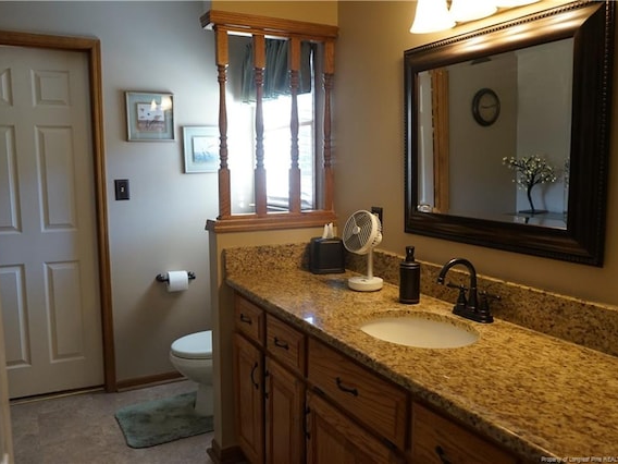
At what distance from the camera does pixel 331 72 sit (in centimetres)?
250

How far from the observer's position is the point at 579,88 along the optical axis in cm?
140

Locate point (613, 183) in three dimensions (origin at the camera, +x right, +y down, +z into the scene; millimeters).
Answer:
(767, -122, 1344)

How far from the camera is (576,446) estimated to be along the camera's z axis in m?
0.90

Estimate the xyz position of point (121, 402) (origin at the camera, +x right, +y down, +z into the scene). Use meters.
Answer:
(-1.11, 1.00, 3.15)

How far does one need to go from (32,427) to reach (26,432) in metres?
0.06

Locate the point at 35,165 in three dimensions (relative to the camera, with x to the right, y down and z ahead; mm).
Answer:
(-1575, -385, 3076)

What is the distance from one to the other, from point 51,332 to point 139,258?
68cm

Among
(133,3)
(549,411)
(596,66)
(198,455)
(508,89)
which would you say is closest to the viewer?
(549,411)

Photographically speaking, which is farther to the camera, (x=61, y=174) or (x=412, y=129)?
(x=61, y=174)

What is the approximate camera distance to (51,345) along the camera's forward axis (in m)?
3.23

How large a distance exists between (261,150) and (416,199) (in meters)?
0.76

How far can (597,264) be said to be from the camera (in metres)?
1.39

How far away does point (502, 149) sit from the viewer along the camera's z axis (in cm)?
165

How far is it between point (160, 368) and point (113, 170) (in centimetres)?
128

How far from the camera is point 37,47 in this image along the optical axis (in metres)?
2.97

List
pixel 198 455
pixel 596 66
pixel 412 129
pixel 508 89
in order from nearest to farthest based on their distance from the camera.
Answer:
pixel 596 66 < pixel 508 89 < pixel 412 129 < pixel 198 455

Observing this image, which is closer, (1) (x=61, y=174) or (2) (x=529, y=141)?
(2) (x=529, y=141)

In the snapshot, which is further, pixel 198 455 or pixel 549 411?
pixel 198 455

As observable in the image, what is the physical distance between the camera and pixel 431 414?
118 centimetres

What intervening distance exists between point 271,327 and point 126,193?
166 cm

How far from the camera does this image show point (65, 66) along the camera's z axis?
308cm

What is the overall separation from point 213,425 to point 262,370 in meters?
0.88
